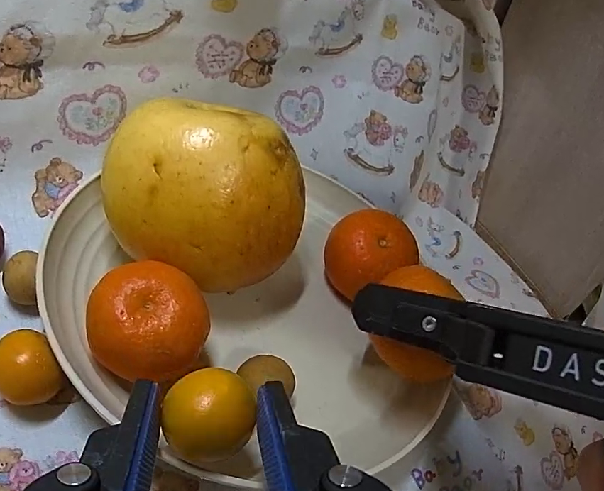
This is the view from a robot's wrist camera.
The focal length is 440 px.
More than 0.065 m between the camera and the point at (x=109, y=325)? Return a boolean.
True

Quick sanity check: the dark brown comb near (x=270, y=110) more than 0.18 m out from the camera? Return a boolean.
I don't see a dark brown comb.

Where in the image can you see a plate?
(x=348, y=374)

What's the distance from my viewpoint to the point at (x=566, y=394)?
0.088 m.

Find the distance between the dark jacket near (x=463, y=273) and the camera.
I can't find the dark jacket in this picture.

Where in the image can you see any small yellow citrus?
(x=207, y=412)

